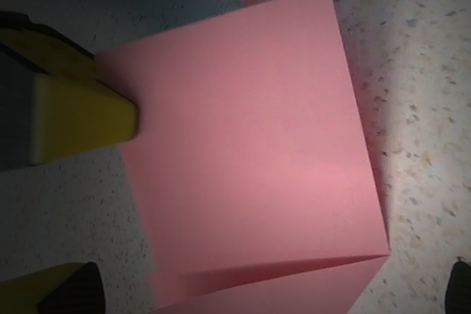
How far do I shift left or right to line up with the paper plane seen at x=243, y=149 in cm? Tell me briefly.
1.1cm to the left.

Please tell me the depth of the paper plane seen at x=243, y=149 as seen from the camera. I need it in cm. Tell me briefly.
Estimated at 17.1cm.

